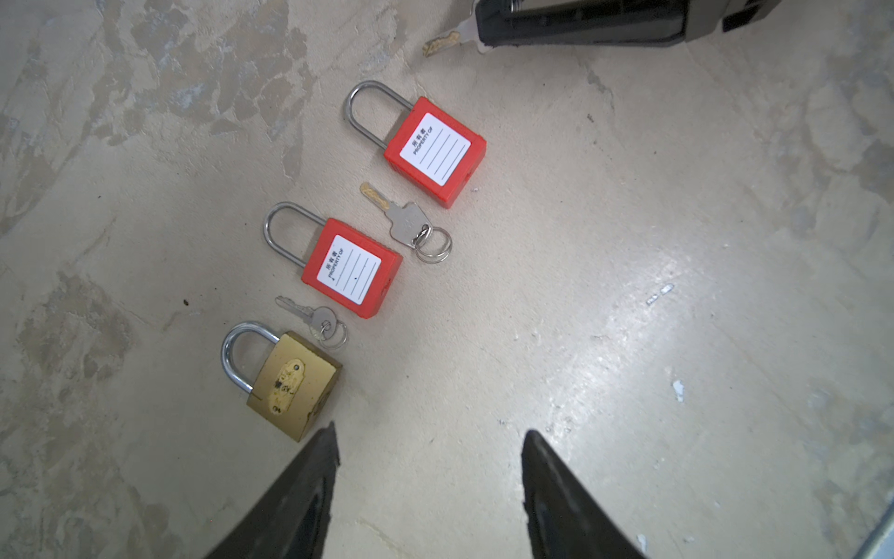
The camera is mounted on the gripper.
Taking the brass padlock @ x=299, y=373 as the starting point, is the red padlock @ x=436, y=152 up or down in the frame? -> up
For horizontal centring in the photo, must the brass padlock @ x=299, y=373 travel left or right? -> right
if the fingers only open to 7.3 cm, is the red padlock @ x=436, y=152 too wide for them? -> no
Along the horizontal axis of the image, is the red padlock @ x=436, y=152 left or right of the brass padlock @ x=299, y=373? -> right
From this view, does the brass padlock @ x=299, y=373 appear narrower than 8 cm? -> yes
